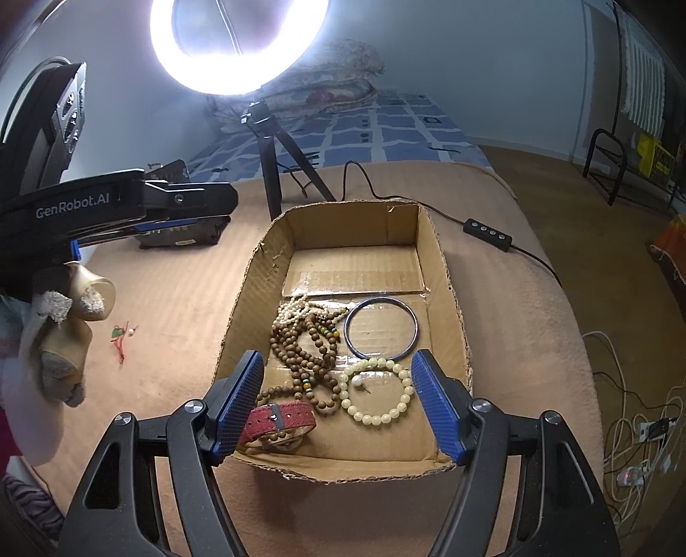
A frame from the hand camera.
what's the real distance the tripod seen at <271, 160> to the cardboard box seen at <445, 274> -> I get 25.6 cm.
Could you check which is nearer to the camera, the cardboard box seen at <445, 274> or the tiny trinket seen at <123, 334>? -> The cardboard box is nearer.
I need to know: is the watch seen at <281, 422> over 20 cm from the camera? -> no
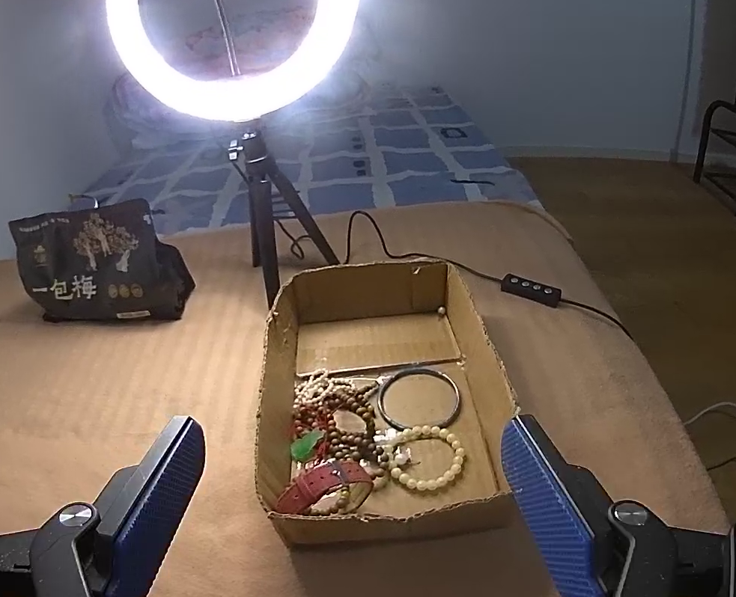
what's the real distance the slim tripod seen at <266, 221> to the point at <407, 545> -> I get 34.5 cm.
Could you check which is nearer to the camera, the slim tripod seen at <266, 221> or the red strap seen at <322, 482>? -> The red strap is nearer.
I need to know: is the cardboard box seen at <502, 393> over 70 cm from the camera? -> no
